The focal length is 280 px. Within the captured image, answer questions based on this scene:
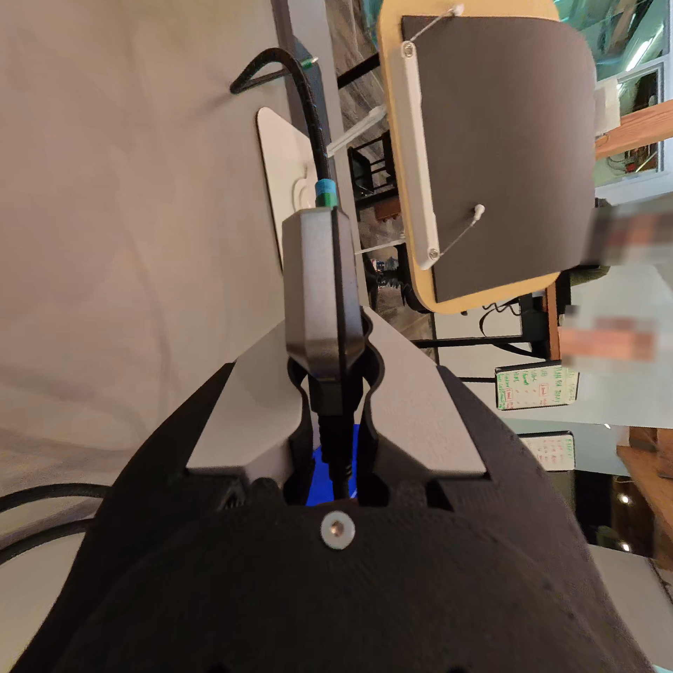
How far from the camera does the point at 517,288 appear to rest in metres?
0.37

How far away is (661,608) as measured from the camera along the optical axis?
4.46 m

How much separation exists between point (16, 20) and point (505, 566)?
336mm

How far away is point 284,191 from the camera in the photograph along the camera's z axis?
369mm

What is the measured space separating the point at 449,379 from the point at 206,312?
0.24 m

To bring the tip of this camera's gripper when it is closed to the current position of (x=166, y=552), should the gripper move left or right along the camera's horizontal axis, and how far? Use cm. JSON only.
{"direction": "left", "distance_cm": 2.8}

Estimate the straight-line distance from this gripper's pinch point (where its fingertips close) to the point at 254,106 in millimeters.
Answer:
335

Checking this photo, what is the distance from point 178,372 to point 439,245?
299 mm

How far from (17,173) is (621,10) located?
5.81 m

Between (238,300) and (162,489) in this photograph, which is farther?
(238,300)

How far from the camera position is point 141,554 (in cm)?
4.9

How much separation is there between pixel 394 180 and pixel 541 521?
232.8 centimetres

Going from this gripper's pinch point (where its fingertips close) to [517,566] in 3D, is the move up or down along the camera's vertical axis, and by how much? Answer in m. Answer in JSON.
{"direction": "down", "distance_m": 0.052}

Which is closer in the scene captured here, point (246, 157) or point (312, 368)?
point (312, 368)

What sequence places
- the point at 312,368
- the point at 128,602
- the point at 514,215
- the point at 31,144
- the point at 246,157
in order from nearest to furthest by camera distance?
the point at 128,602 → the point at 312,368 → the point at 31,144 → the point at 246,157 → the point at 514,215

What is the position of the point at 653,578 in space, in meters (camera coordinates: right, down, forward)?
(5.449, 4.160, 4.853)

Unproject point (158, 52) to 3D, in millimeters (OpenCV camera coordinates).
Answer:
(-152, -243, 242)

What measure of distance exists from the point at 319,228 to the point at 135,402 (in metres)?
0.21

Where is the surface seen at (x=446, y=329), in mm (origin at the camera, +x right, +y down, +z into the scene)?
(1744, -114, 4482)

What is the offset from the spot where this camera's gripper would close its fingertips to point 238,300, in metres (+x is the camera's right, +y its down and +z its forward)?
(-0.103, -0.023, 0.144)

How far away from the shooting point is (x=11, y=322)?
0.515 ft

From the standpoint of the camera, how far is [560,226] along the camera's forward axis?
384mm

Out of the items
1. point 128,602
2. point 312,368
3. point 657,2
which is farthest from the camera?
point 657,2

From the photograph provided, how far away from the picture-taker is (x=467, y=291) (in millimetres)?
350

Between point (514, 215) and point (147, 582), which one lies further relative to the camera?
point (514, 215)

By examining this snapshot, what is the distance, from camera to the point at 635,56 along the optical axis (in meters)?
2.98

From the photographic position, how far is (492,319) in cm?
346.7
